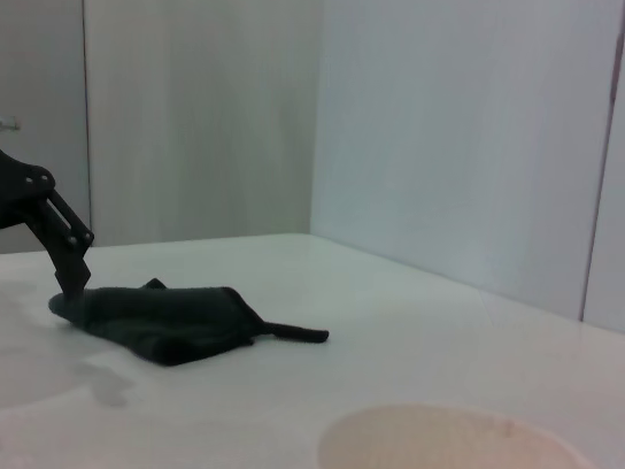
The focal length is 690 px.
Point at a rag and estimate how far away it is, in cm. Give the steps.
Location: (171, 320)
Edges: (51, 309), (324, 341)
Apparent size = √((324 - 51)² + (341 - 309)²) = 275 px
Real size ≈ 19.3 cm
Distance from the camera = focal length · real size / apparent size = 690 · 19.3 / 275 = 48.4 cm
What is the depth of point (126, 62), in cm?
155.9
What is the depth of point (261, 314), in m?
0.560
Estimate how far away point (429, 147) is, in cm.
69.7
